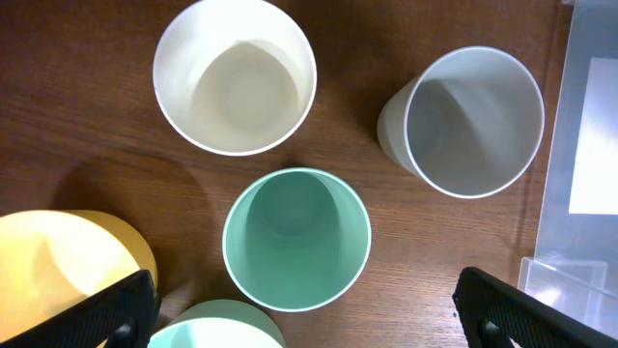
(1) Taking max over x of the image's centre point and the yellow bowl @ (71, 250), which would be picked, the centre or the object?
Solution: the centre
(2) Ranking the objects by how close they appear to the image's bottom edge, closest first, does the green cup @ (296, 232) rank above the white cup @ (235, 76)?
Solution: yes
(3) Compared with the right side of the image, does the left side show less or more of the yellow bowl @ (71, 250)?
Solution: more
